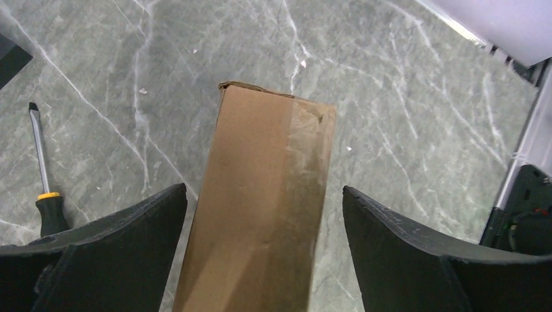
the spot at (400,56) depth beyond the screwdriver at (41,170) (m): 0.111
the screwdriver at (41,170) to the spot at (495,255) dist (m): 0.355
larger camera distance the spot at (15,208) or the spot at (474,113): spot at (474,113)
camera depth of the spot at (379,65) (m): 0.379
